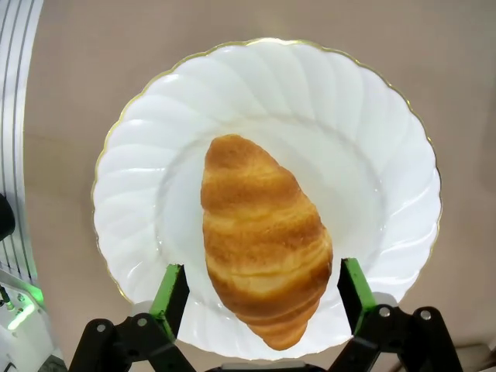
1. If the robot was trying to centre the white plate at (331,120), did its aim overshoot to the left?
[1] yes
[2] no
[1]
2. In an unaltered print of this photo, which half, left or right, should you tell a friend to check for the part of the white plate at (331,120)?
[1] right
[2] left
[1]
